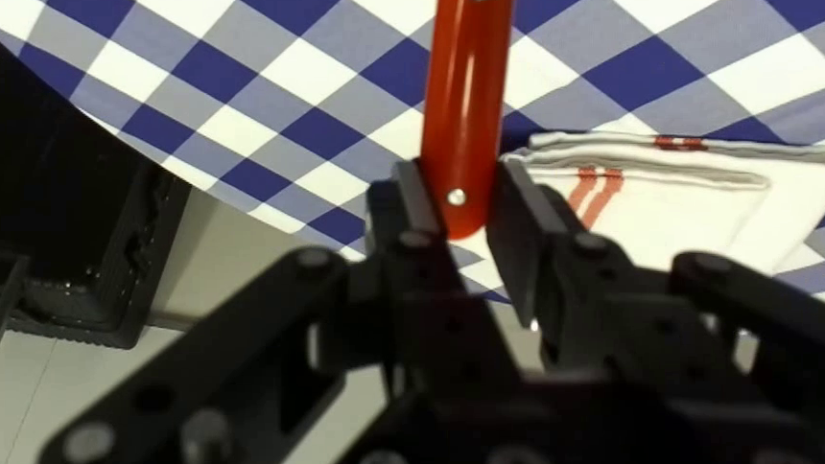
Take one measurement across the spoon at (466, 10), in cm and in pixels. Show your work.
Real size ≈ 1.6 cm
Edges: (436, 7), (513, 15)
Apparent size = √((513 − 436)² + (15 − 7)²) = 77 px
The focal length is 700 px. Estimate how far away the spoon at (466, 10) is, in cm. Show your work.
Depth = focal length × real size ÷ apparent size = 700 × 1.6 ÷ 77 = 14.5 cm
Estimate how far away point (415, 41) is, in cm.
36.4
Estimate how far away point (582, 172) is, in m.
0.380
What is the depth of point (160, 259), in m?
1.311
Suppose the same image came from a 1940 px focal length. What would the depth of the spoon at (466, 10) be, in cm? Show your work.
Depth = focal length × real size ÷ apparent size = 1940 × 1.6 ÷ 77 = 40.3 cm
